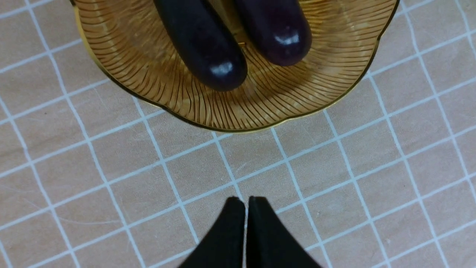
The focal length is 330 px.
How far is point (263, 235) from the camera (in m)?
0.088
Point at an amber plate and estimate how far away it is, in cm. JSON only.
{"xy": [283, 93], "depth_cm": 27.5}
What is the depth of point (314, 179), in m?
0.289
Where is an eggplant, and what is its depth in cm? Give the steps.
Location: (210, 53)
Edges: (178, 53), (225, 26)
Size in pixels = sqrt((225 - 178)**2 + (53 - 26)**2) = 54 px
True size ~ 4.2 cm
Depth = focal length * true size / size in pixels = 330 * 4.2 / 54 = 25.7 cm
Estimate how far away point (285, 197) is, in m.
0.287
